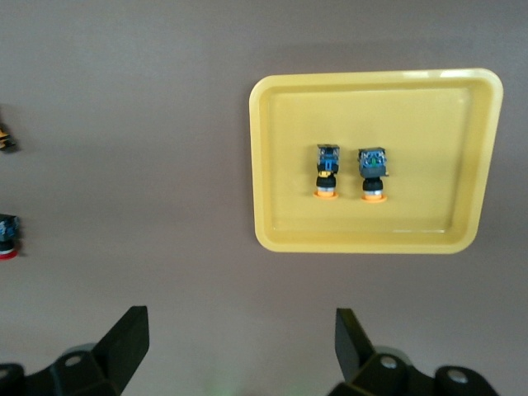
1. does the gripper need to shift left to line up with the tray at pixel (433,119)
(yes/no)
no
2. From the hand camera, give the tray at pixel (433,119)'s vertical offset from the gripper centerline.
up: 13.9 centimetres
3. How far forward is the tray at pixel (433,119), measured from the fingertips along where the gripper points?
30.2 centimetres
